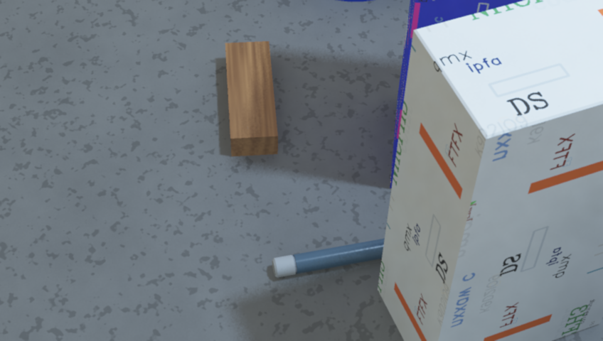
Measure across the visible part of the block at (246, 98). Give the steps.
True size ≈ 2.6 cm
Edge pixels: (228, 99), (274, 97)
Apparent size = √((274 − 228)² + (99 − 97)²) = 46 px
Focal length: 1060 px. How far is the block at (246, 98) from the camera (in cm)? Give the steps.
Depth = focal length × true size / apparent size = 1060 × 2.6 / 46 = 59.9 cm
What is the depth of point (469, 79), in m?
0.38
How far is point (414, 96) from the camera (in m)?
0.42
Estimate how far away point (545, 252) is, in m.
0.45
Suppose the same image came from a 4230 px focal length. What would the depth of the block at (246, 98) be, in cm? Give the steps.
Depth = focal length × true size / apparent size = 4230 × 2.6 / 46 = 239.1 cm
